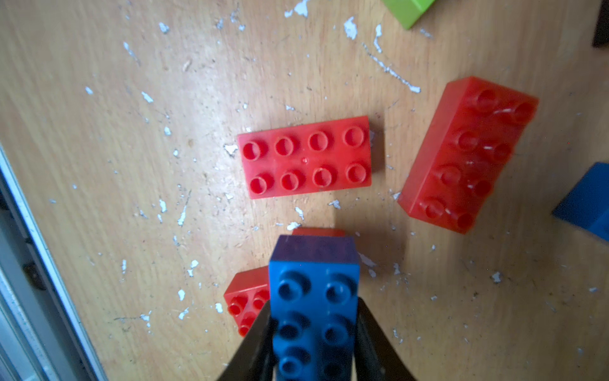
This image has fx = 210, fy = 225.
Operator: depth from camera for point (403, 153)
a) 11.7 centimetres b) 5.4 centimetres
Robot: a) 11.7 centimetres
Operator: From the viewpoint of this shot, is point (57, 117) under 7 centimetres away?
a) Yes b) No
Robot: b) No
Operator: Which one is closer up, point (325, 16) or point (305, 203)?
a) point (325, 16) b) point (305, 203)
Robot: a) point (325, 16)
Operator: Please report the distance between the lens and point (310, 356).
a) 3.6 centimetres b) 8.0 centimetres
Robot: b) 8.0 centimetres
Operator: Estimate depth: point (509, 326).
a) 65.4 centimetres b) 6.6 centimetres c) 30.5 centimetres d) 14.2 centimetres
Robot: d) 14.2 centimetres
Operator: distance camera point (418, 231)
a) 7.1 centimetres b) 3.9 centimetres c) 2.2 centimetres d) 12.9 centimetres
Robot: d) 12.9 centimetres
